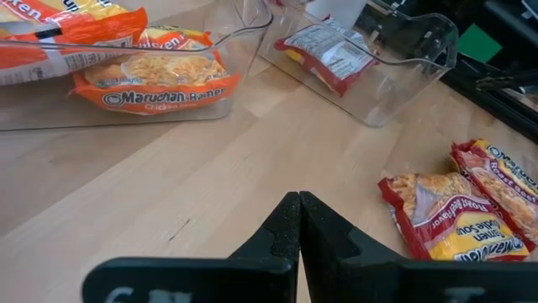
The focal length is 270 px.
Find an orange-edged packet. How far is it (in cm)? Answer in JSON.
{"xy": [36, 63], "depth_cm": 18.6}
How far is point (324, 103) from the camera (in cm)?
35.6
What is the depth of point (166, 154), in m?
0.24
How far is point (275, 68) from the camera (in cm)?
36.9
